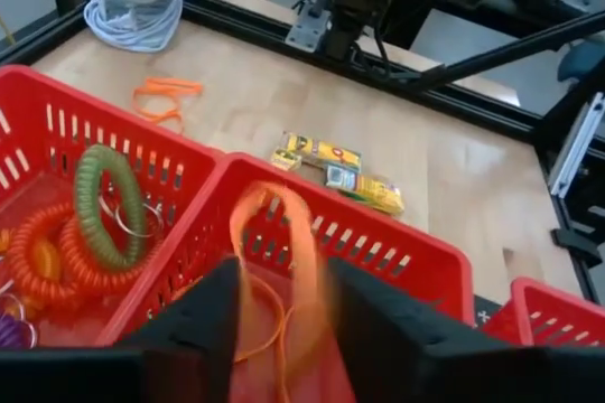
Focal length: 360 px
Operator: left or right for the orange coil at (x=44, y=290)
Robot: left
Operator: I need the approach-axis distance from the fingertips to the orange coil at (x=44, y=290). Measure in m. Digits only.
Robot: 0.027
